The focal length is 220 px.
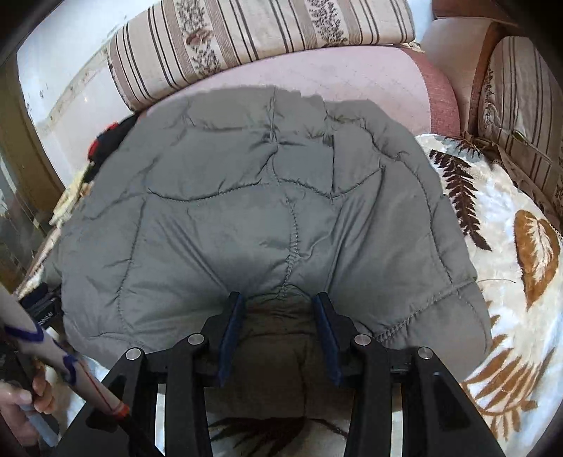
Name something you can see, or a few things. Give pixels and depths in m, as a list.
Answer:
- pink seat (317, 77): 0.305 m

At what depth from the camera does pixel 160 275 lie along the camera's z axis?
113mm

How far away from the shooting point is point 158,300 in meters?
0.11

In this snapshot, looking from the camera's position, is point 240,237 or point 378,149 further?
point 378,149

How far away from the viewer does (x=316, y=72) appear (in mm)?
305

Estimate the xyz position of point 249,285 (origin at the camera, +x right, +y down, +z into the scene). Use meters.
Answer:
(-0.016, 0.023, 0.116)

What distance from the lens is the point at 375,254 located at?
0.11 metres

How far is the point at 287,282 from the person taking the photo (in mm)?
116

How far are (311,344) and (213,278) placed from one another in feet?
0.21

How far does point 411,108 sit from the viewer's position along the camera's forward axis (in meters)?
0.29

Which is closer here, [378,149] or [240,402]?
[240,402]

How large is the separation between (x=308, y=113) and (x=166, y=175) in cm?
14.7

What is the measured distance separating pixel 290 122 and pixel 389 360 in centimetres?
19.6

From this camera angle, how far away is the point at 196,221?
0.13 metres

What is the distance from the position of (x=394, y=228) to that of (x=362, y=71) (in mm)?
363

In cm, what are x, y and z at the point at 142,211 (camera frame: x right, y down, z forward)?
(-9.9, -2.2, 13.4)

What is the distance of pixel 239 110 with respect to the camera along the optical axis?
0.602 feet
